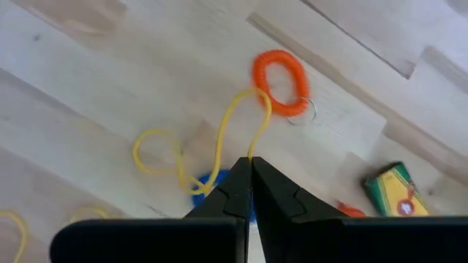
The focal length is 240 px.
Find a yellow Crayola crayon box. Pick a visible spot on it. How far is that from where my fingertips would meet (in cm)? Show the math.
Where the fingertips would meet: pixel (257, 171), depth ≈ 10.9 cm
Yellow Crayola crayon box: pixel (389, 186), depth ≈ 19.9 cm
Ahead = object depth − fingertip depth = 19.9 − 10.9 = 9.0 cm
Right of the fingertips ≈ 12.0 cm
Down from the fingertips ≈ 2.8 cm
Distance = √(ahead² + right² + down²) = √(9.0² + 12.0² + 2.8²) = 15.3 cm
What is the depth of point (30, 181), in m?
0.168
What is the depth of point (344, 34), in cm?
21.1
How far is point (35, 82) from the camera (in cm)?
17.0
